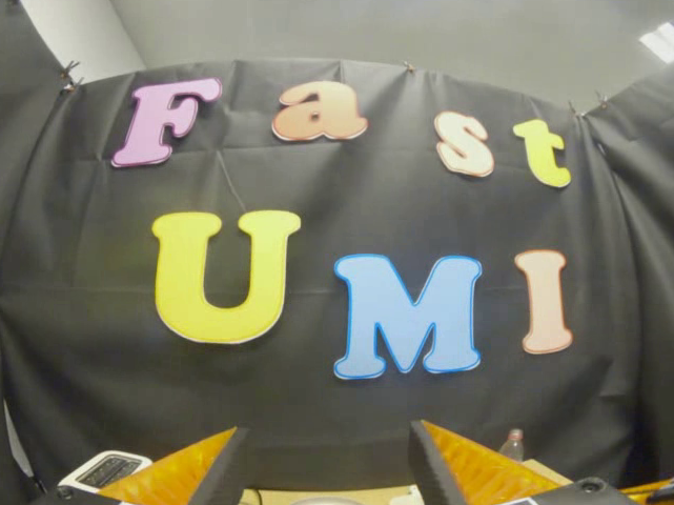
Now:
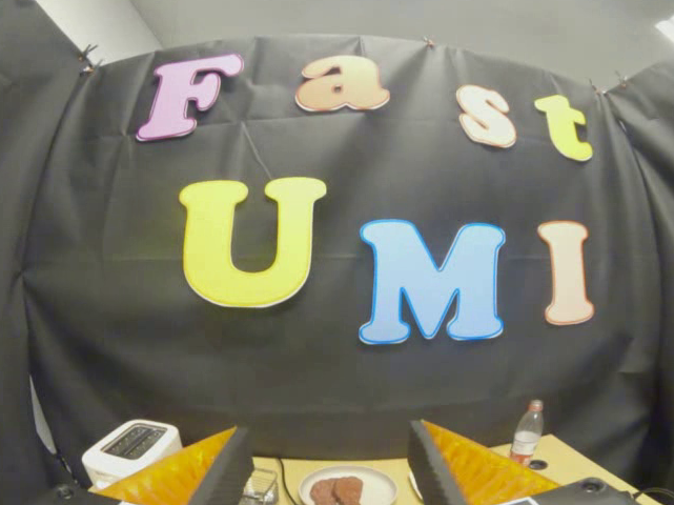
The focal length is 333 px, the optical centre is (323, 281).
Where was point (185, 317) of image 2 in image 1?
[158, 349]
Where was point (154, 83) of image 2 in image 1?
[131, 106]
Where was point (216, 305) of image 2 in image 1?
[188, 340]
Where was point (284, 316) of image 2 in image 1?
[257, 351]
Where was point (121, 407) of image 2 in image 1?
[95, 437]
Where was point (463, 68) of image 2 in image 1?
[442, 94]
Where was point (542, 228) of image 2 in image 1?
[519, 258]
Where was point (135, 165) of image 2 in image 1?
[109, 192]
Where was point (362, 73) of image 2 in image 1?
[340, 100]
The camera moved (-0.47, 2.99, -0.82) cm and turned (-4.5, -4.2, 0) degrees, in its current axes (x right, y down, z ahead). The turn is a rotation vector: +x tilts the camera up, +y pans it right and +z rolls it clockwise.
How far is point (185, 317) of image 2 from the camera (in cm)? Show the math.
Same point in image 1: (158, 349)
Lens distortion: too large to triangulate
Depth by eye ≈ 73.9 cm
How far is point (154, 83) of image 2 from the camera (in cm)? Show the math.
Same point in image 1: (131, 106)
Lens distortion: too large to triangulate
Depth by eye ≈ 75.9 cm
